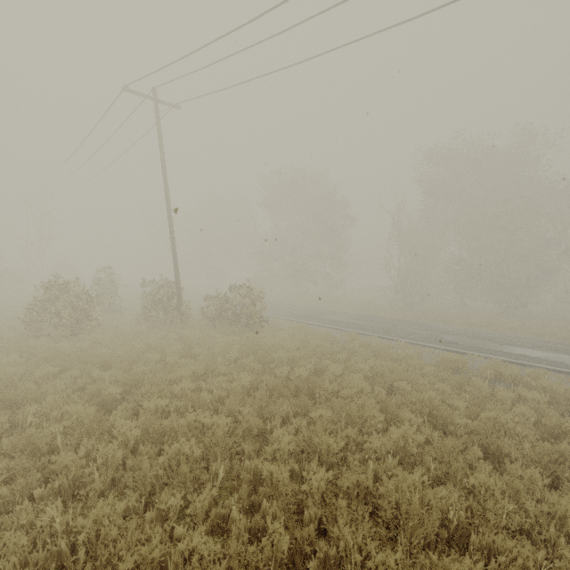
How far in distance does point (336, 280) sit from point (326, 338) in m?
23.2

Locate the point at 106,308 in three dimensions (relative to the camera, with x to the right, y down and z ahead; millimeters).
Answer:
(-11073, 1463, 17672)

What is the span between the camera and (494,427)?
6.60 metres

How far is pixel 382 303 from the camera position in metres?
33.2

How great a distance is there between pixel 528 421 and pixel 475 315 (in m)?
21.3

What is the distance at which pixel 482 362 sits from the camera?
1171cm

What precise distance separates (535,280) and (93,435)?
34.1 meters

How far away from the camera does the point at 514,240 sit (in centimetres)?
2517

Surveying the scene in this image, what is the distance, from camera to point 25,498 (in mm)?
3938

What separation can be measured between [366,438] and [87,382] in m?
7.78

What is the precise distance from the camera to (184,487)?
446cm

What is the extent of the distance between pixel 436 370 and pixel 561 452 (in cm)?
475

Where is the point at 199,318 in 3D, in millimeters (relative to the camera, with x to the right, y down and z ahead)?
(-5551, 2157, 18406)

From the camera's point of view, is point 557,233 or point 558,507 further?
point 557,233

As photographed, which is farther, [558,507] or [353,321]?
[353,321]

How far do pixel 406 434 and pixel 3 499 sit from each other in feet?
22.0

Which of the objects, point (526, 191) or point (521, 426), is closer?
point (521, 426)

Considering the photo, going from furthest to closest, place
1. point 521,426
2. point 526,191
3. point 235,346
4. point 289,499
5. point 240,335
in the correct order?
point 526,191 > point 240,335 > point 235,346 > point 521,426 > point 289,499

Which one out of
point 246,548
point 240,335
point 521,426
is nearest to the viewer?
point 246,548

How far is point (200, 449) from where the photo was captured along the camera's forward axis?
5133 mm

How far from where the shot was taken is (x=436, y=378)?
31.3ft
